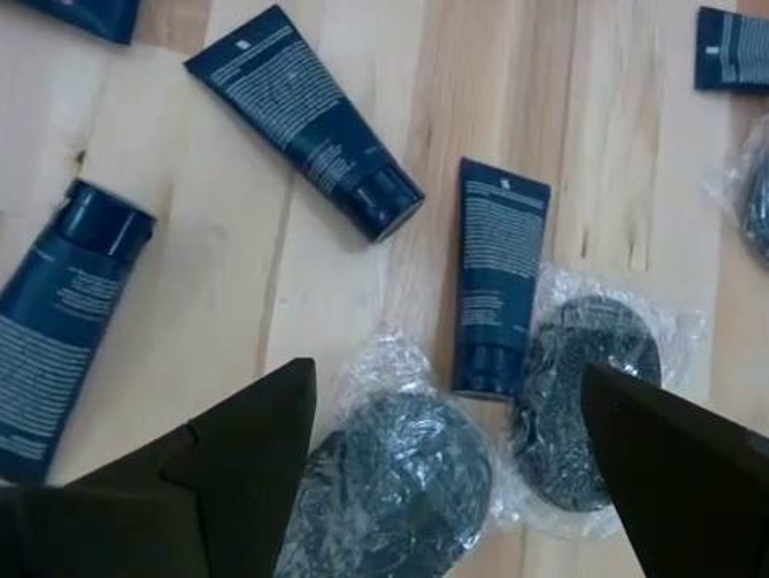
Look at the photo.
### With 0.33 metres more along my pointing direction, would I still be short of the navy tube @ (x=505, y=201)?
No.

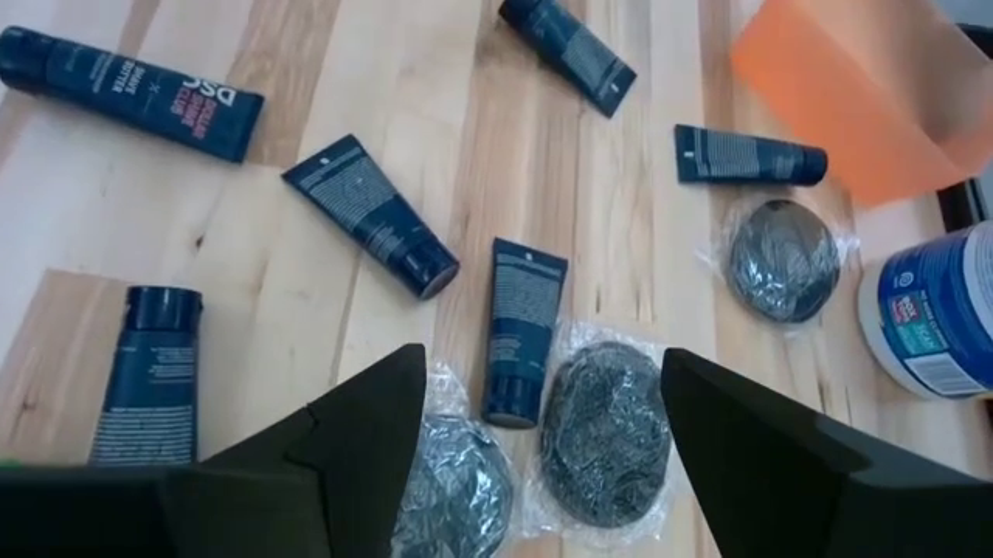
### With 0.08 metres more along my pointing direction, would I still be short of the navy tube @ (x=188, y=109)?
Yes.

